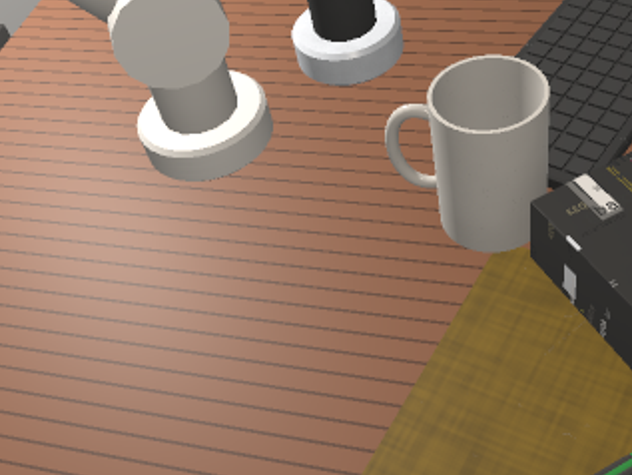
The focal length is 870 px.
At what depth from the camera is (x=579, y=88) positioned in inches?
27.74

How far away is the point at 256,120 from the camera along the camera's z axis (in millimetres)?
728

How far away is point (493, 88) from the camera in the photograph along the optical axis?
2.007 ft

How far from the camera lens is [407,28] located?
32.69 inches

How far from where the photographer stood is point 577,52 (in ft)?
2.41
